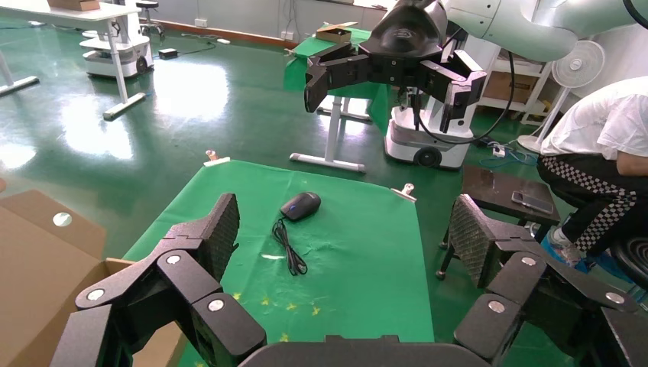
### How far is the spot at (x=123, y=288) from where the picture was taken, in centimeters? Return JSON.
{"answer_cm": 9.4}

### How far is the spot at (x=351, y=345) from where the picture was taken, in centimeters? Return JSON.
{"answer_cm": 7.2}

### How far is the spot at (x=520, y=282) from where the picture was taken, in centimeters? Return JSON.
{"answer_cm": 9.4}

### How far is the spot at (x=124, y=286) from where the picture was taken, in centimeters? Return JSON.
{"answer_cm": 9.5}

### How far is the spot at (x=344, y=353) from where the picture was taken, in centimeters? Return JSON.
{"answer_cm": 7.1}

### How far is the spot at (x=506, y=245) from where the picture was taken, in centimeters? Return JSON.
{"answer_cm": 11.6}

